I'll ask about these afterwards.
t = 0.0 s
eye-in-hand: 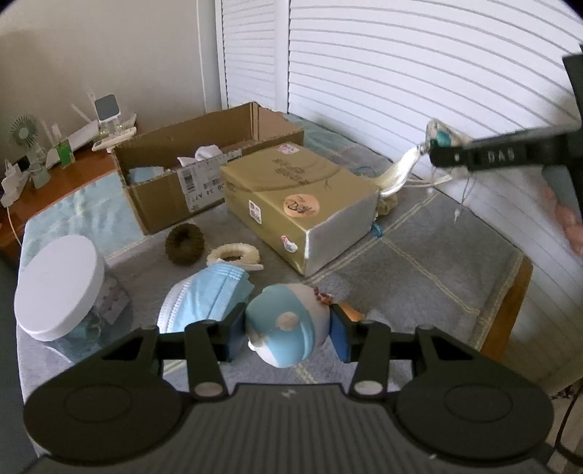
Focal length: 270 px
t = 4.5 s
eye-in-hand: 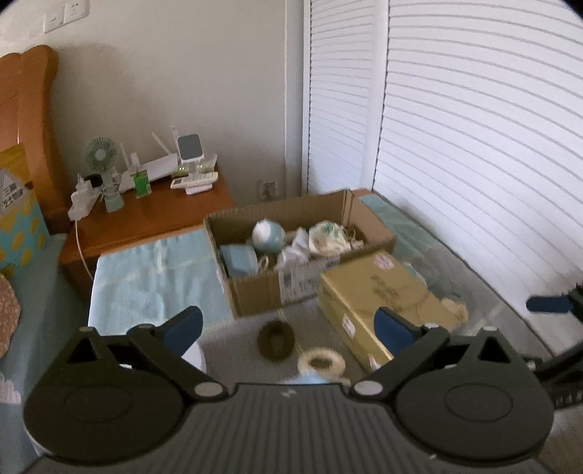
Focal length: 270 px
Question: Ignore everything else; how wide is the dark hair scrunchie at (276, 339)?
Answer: 4.3 centimetres

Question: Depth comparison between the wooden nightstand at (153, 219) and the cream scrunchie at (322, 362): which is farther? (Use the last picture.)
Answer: the wooden nightstand

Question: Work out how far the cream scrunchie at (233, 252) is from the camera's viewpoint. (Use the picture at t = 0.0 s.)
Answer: 25.2 centimetres

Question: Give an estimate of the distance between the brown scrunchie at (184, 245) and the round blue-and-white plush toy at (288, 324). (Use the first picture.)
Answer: 17.8 centimetres

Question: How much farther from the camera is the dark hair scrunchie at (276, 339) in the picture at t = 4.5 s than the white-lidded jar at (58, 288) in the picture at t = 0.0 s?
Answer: 13.9 centimetres

